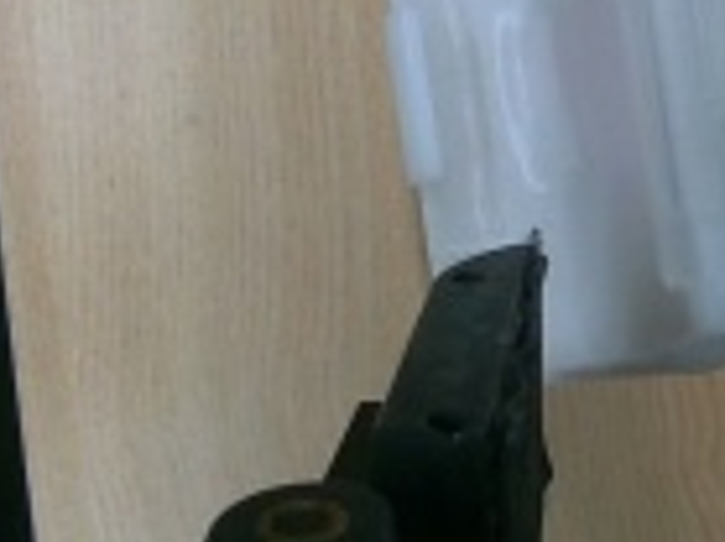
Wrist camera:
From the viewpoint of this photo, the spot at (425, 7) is 13.7 cm away.
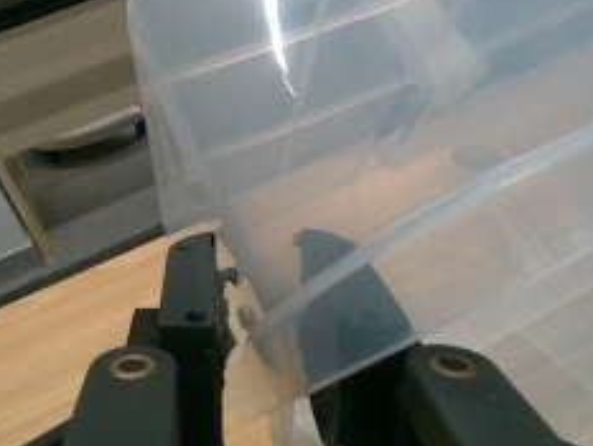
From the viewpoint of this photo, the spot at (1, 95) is 122.4 cm away.
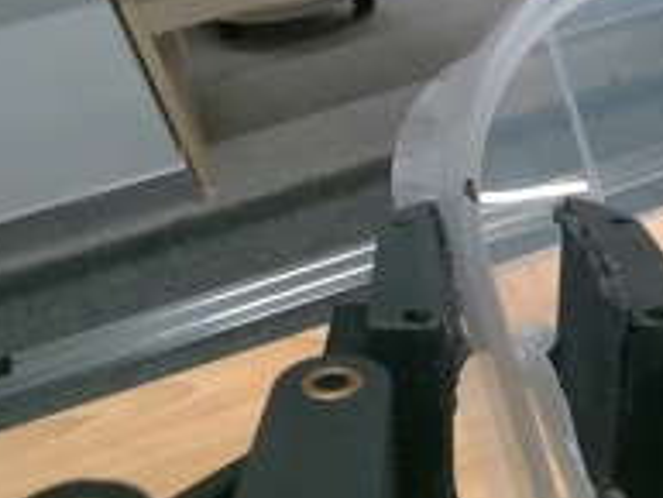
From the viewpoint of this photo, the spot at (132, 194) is 140.7 cm away.
